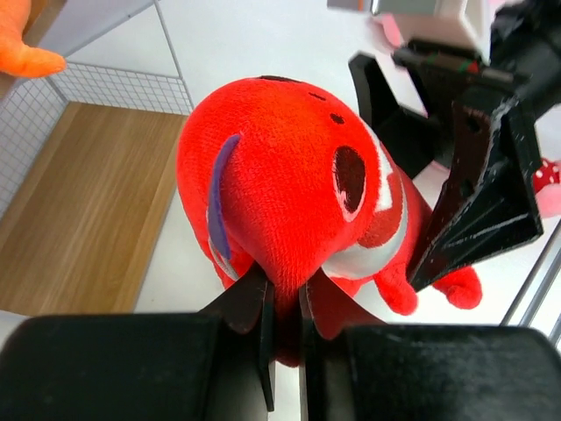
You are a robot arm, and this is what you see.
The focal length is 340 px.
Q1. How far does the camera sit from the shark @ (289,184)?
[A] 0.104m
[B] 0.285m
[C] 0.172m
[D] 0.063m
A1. A

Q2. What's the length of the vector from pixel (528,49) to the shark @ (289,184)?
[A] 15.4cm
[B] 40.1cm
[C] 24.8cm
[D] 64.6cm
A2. A

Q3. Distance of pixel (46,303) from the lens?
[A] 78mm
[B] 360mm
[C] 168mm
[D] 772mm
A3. B

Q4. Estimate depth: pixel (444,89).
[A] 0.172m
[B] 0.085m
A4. A

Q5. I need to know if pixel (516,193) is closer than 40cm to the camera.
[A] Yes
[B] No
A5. A

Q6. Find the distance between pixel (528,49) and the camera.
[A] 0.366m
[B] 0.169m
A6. B

